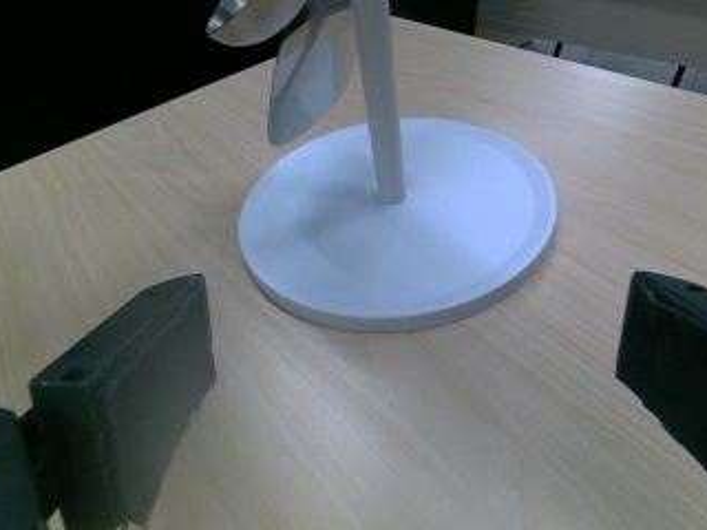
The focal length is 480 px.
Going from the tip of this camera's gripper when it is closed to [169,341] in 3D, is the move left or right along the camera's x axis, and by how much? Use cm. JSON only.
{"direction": "left", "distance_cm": 4.2}

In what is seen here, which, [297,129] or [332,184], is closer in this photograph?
[297,129]

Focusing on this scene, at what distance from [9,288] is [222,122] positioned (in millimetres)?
230

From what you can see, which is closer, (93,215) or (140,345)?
(140,345)

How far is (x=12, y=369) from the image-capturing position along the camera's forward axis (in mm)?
279

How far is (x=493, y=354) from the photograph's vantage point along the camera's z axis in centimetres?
23.5

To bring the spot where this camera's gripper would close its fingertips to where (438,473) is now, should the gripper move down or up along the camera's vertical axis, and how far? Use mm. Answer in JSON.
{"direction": "down", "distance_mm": 80}

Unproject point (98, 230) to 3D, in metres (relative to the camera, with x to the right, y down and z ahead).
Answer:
(-0.192, -0.026, 0.369)

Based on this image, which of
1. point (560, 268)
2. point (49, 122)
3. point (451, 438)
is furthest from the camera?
point (49, 122)

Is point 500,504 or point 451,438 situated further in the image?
point 451,438

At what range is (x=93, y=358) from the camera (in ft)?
0.211

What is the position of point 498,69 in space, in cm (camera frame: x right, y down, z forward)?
(14.2, -19.1, 46.1)

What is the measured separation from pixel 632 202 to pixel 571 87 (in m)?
0.165

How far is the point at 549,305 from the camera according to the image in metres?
0.250

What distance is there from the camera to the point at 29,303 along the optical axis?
1.048ft

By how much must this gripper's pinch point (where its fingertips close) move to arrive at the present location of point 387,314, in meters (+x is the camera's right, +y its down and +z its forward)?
(0.005, 0.019, 0.137)

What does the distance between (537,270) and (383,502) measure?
152 mm

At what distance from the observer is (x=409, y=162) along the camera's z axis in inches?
13.61

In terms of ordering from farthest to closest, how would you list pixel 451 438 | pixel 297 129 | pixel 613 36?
pixel 613 36, pixel 297 129, pixel 451 438

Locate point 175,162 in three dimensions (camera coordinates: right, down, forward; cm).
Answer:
(-15.5, -9.0, 42.5)

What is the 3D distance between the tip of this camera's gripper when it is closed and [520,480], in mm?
125

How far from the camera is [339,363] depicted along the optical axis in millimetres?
246

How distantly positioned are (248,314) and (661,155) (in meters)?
0.300

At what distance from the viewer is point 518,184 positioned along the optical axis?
310 mm

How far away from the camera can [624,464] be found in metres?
0.188

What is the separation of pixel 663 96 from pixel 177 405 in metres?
0.444

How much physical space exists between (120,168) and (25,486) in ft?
1.411
